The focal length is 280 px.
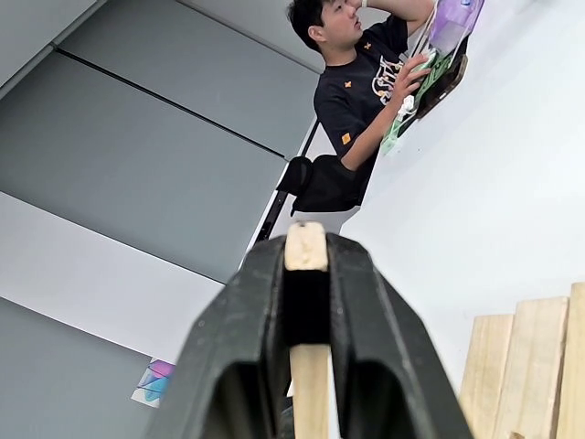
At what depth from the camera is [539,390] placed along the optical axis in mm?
175

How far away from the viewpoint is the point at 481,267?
0.977 ft

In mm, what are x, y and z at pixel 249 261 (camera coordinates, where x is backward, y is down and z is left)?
(-78, 8, 13)

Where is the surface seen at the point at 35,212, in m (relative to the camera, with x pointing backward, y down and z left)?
(-1.586, -0.117, 1.508)

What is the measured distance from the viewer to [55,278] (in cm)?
152.8

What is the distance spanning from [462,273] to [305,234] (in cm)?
30.1

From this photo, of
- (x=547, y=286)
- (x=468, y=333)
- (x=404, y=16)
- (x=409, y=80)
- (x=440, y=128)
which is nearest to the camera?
(x=547, y=286)

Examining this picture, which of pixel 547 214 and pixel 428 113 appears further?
pixel 428 113

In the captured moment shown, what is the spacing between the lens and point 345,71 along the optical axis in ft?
3.30

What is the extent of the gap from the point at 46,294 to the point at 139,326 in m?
0.52

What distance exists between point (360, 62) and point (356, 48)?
2.28 inches

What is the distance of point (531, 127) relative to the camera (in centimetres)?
31.3

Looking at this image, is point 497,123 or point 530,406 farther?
point 497,123

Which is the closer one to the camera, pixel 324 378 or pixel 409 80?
pixel 324 378

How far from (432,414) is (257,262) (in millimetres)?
50

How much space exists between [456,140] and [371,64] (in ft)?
2.35

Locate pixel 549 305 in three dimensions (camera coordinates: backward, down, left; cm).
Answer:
(-19.2, 5.0, -17.5)

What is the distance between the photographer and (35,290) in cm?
149.0

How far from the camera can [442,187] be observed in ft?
1.44

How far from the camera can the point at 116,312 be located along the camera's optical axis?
1548 millimetres

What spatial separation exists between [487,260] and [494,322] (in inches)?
3.47

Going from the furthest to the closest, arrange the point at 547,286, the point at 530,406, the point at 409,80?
the point at 409,80, the point at 547,286, the point at 530,406

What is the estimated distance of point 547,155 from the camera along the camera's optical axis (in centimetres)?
27.5
